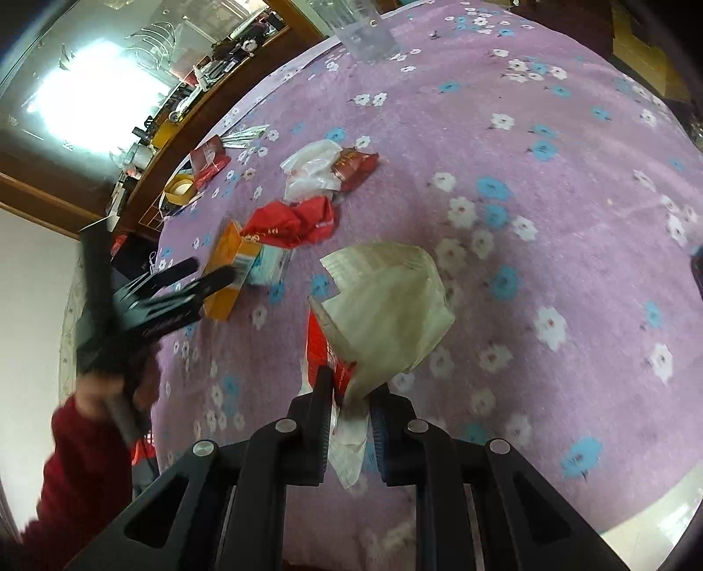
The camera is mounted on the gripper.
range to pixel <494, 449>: 6.3 cm
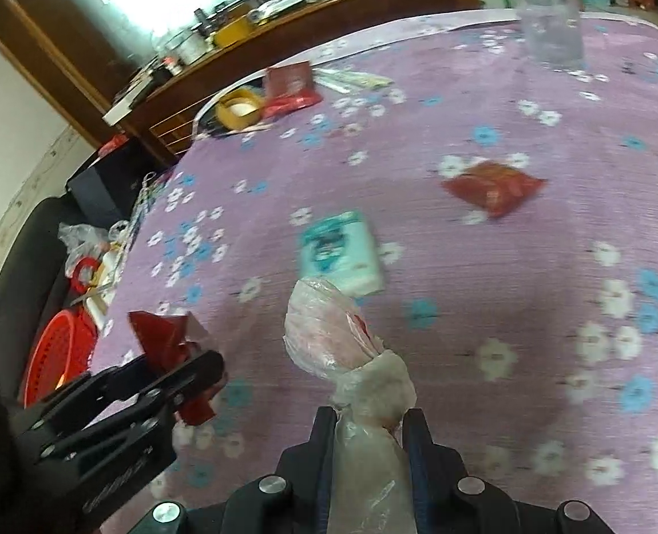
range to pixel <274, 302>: 28.8 cm
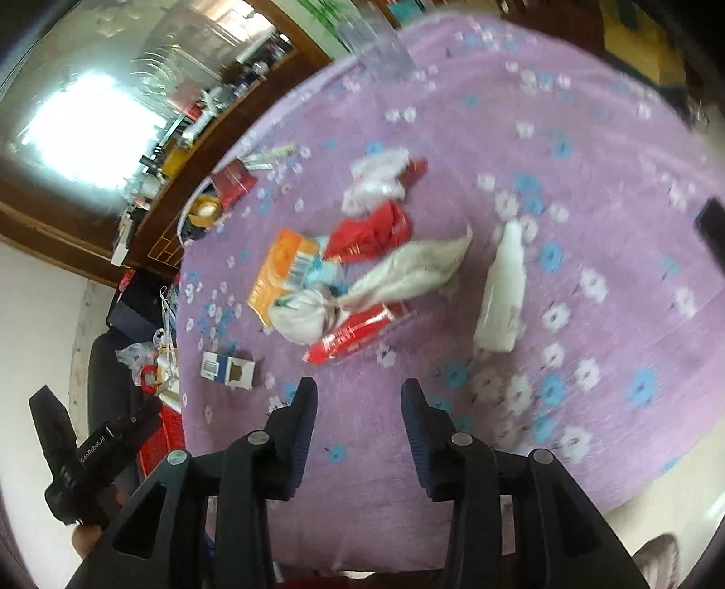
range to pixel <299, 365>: 28.8 cm
